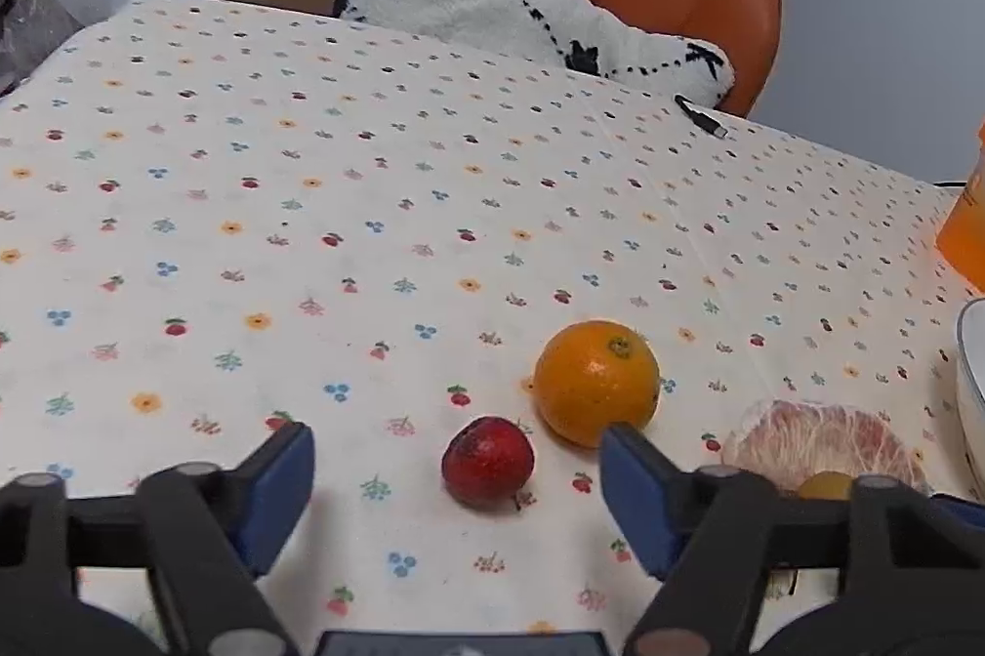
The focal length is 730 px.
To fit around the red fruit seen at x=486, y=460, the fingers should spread 0.025 m.
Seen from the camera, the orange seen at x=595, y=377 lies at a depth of 0.202 m.
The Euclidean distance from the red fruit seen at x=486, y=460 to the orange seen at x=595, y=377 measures 0.042 m.
